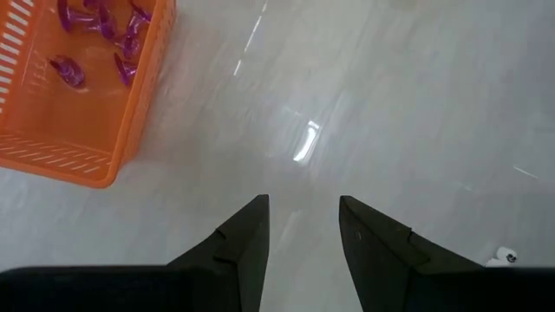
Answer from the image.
Prompt: How far is the orange basket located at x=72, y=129 displaced sideways from the gripper fingers?
A) right 6.4 inches B) left 6.4 inches
Response: B

Prompt: Tell me whether the jaws would still fall short of the orange basket once pushed 10 inches along their axis.
A) Yes B) No
Response: B

